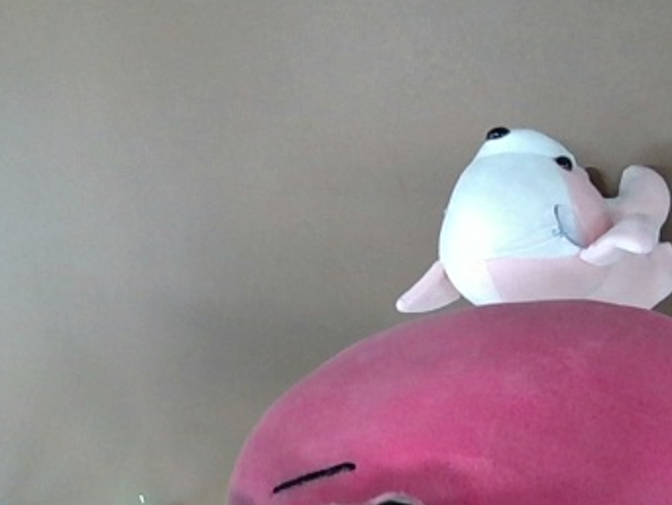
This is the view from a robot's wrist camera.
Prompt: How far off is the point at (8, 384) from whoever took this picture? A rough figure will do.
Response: 137 cm.

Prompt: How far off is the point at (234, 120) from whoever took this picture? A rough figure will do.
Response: 81 cm.

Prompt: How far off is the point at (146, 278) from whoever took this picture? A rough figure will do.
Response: 99 cm.

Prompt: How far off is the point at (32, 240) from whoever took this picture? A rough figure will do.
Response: 119 cm.

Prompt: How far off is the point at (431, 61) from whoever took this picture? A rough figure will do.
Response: 63 cm.

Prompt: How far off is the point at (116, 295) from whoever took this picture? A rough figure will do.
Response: 105 cm.

